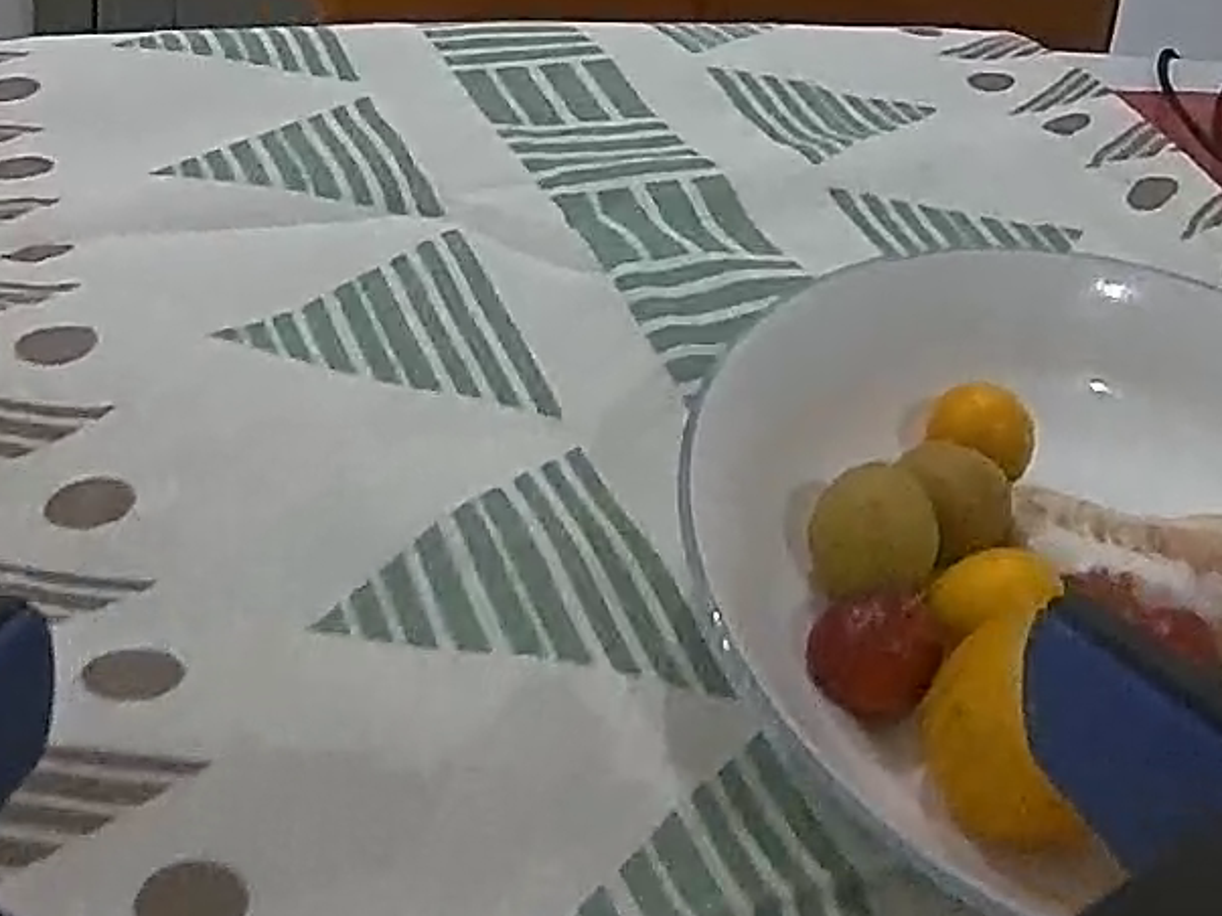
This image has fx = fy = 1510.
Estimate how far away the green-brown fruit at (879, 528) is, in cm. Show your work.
Physical span ≈ 2.6 cm
Edge pixels: (808, 536), (937, 522)
Span in the image = √((937 − 808)² + (536 − 522)²) = 130 px
Depth = focal length × physical span ÷ span in the image = 1510 × 2.6 ÷ 130 = 30.2 cm
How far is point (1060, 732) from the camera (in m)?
0.126
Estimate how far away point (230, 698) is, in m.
0.257
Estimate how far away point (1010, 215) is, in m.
0.440
